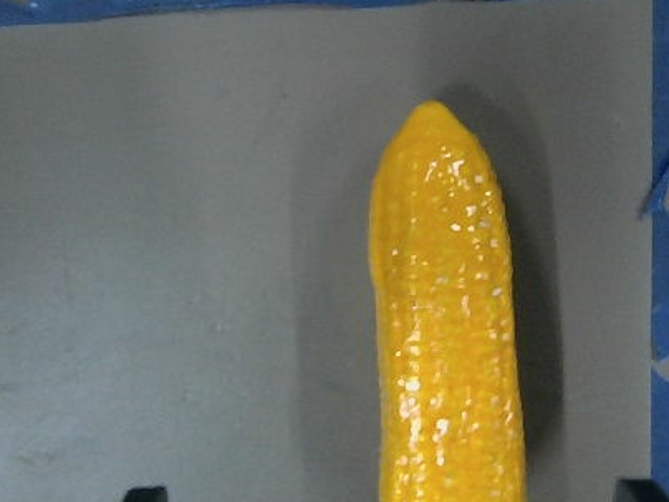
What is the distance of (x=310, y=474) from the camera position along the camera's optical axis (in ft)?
0.835

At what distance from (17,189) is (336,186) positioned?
10.0cm

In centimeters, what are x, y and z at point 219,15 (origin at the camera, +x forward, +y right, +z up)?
(22.9, -3.5, 7.1)

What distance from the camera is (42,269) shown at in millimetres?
243

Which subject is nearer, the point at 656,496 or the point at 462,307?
the point at 656,496

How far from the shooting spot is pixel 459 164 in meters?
0.209

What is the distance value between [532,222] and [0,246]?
0.549 feet

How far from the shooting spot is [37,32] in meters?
0.230

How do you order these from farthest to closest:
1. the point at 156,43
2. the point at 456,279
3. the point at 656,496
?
the point at 156,43 → the point at 456,279 → the point at 656,496

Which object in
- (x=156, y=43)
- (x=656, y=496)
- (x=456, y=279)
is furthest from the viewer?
(x=156, y=43)

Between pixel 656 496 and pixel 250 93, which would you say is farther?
pixel 250 93

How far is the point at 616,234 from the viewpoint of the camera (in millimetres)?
240

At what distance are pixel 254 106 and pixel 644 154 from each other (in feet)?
0.400

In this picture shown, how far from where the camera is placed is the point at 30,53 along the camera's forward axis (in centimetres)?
23.1

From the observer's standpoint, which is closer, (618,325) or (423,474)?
(423,474)

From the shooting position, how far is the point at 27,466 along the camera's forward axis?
0.254 metres

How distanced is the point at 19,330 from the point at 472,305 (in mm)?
144

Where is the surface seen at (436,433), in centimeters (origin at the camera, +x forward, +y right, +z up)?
(21.4, 2.8, -5.0)

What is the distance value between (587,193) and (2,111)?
18.3 centimetres

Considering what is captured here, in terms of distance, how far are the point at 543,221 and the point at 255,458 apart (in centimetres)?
12.0

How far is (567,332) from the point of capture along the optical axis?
0.246 m

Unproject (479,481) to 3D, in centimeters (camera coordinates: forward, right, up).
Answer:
(21.5, 4.0, -6.4)

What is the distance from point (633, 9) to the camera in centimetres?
22.8
